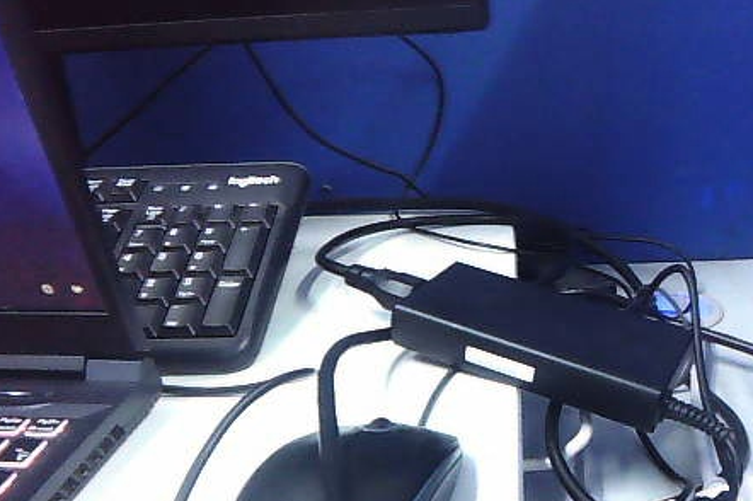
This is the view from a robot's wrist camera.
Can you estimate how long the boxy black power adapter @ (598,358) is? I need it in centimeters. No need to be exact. 13 cm
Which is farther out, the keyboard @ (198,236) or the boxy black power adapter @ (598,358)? the keyboard
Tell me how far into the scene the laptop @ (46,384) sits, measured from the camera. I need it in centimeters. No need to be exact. 33 cm
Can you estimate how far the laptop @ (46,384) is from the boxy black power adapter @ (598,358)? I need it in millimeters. 234 mm
